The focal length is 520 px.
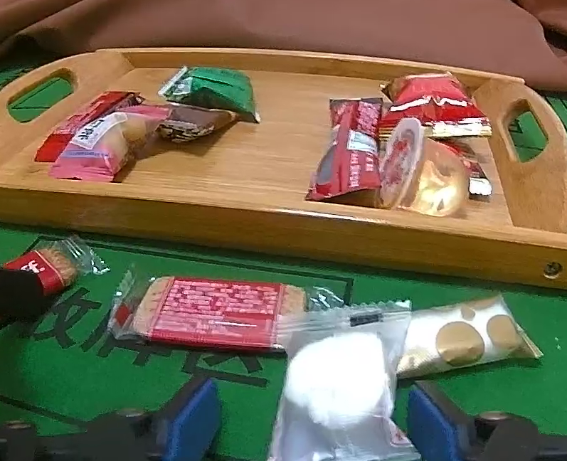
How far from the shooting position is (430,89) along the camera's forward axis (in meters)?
0.299

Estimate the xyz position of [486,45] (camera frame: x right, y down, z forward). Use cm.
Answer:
(19.0, -17.9, 46.0)

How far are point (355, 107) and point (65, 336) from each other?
0.755 feet

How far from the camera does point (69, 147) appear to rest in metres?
0.274

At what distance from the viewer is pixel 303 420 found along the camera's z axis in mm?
148

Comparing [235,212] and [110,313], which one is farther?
[235,212]

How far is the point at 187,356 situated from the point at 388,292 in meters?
0.086

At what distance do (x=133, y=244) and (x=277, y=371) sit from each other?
0.338 ft

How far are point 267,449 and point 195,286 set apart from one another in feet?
0.256

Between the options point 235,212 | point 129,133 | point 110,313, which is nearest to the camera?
point 110,313

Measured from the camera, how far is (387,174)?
24.6 centimetres

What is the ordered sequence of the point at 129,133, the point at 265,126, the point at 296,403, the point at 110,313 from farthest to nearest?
1. the point at 265,126
2. the point at 129,133
3. the point at 110,313
4. the point at 296,403

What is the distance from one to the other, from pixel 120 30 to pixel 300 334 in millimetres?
455

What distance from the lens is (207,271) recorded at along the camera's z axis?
229 millimetres

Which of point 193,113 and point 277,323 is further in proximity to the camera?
point 193,113

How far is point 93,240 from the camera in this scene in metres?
0.249

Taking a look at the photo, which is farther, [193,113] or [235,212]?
[193,113]

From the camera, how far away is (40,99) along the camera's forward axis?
44.4 cm

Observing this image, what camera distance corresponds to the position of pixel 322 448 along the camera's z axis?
14.1 centimetres

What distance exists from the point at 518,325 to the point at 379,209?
0.265ft

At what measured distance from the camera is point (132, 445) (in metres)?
0.083

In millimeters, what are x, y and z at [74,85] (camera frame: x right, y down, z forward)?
(-169, -118, 394)

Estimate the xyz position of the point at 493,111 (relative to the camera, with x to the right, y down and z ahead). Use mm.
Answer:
(148, -87, 352)
